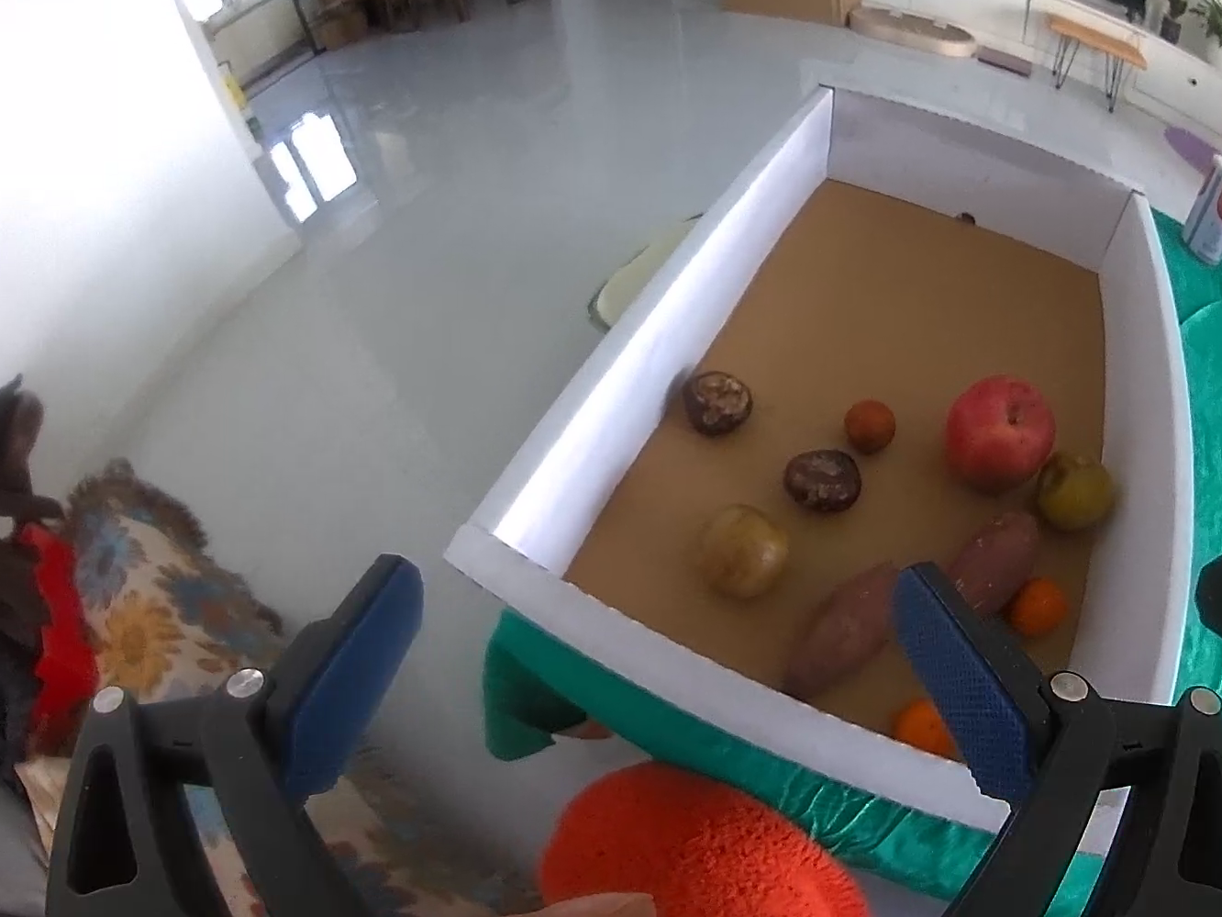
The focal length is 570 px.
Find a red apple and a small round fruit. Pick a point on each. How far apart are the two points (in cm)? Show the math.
Red apple: pixel (1000, 420), depth ~ 27.5 cm
Small round fruit: pixel (740, 553), depth ~ 26.9 cm
Gap across the image ~ 16.4 cm
Depth gap = 27.5 - 26.9 = 0.6 cm
Straight-line distance = sqrt(gap across the image**2 + depth gap**2) = sqrt(16.4**2 + 0.6**2) = 16.4 cm
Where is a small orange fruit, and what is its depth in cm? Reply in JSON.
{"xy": [1040, 603], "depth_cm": 23.7}
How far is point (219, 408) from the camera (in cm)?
119.1
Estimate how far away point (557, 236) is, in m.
1.40
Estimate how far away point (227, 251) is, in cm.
129.8
